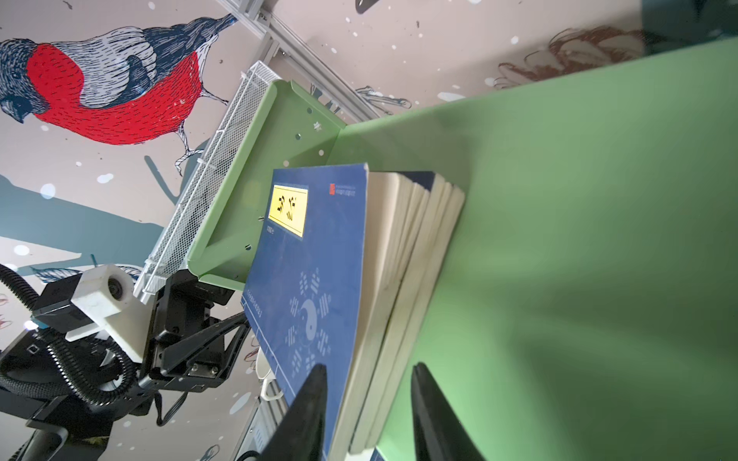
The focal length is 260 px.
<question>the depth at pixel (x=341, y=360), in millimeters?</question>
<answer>Around 116 mm.</answer>
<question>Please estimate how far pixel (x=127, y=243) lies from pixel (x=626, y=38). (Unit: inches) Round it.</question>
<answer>That's roughly 33 in.</answer>
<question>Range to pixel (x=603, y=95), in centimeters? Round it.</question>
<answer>11 cm from the camera.</answer>
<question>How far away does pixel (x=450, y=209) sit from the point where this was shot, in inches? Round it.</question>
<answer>Approximately 5 in.</answer>
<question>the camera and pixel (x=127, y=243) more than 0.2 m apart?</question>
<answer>Yes</answer>
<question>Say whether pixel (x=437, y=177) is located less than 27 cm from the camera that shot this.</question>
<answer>Yes</answer>
